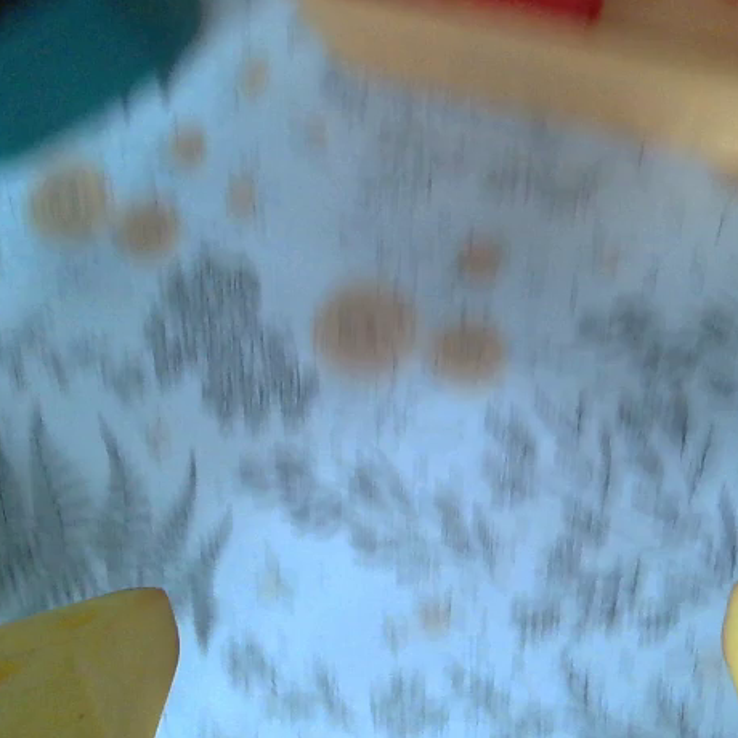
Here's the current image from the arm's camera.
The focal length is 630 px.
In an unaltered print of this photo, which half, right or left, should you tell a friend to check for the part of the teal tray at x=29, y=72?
left
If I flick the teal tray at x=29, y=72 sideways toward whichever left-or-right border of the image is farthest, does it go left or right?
right
